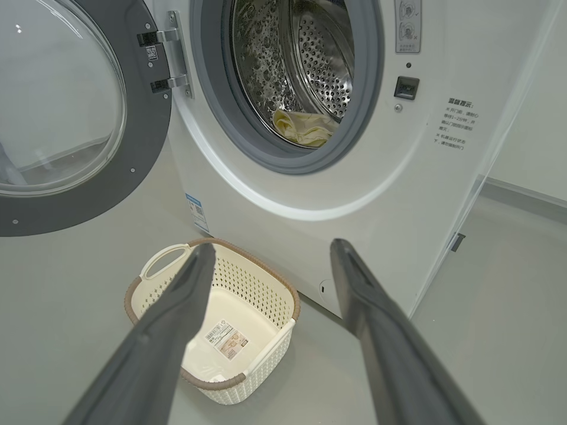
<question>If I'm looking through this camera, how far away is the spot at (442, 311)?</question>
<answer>63.4 cm</answer>
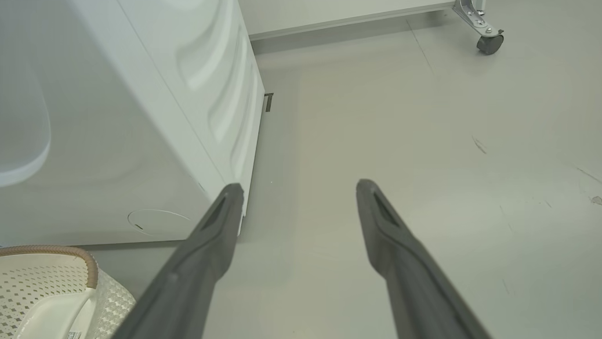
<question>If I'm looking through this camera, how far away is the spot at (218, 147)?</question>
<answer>43.2 cm</answer>
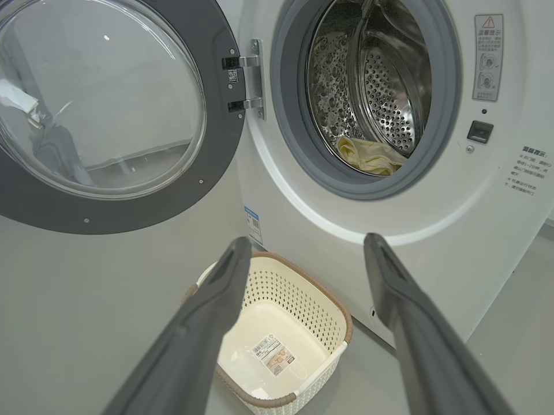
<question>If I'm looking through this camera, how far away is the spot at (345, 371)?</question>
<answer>54.6 cm</answer>
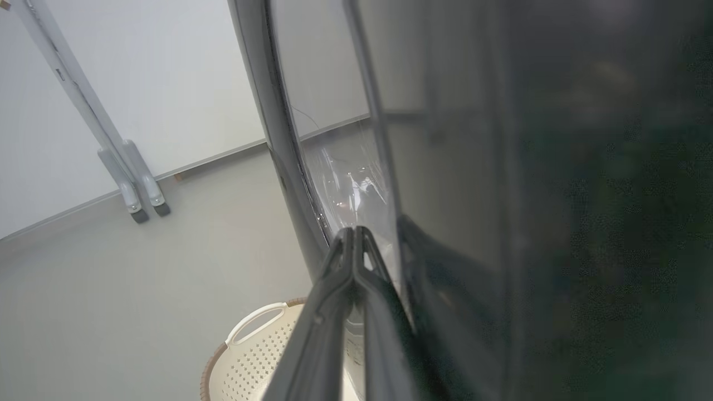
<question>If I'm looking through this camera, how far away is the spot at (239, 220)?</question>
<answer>90.1 cm</answer>
